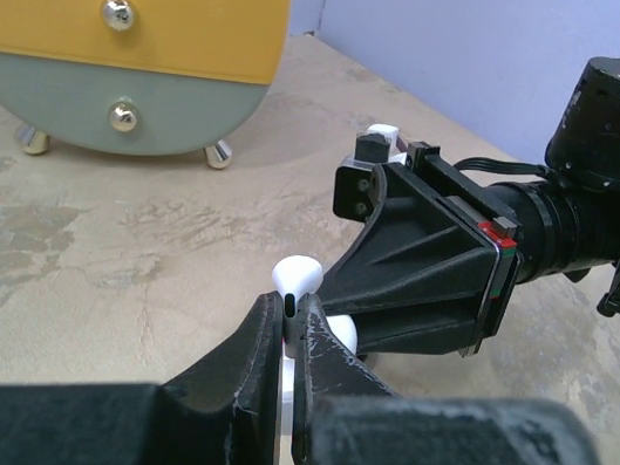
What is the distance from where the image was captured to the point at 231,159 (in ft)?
1.443

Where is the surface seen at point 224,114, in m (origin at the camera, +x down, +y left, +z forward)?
(-0.096, 0.069, 0.368)

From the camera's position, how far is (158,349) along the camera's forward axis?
0.905 ft

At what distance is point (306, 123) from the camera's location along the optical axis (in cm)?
52.5

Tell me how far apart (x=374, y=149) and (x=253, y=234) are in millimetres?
122

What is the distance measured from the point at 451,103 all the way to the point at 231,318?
497mm

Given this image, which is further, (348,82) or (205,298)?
(348,82)

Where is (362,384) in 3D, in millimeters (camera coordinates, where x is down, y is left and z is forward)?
(26, -9, 77)

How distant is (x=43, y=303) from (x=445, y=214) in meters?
0.244

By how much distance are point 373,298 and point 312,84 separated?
482mm

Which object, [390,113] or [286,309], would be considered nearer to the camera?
[286,309]

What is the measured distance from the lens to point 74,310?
0.283 m

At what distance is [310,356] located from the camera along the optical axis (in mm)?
91

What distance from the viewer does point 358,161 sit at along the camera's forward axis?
0.314m

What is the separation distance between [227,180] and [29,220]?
0.521 ft

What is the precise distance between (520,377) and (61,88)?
1.281ft

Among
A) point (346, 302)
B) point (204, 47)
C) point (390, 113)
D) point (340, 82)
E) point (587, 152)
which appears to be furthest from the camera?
point (340, 82)

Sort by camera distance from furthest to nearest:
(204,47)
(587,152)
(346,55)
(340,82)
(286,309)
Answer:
(346,55), (340,82), (204,47), (587,152), (286,309)

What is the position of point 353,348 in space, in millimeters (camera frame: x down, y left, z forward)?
(44, -16, 172)

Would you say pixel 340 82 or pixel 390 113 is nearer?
pixel 390 113

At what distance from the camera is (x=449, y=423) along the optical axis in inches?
1.24

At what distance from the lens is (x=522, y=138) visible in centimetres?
59.5

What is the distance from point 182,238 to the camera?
1.144 feet
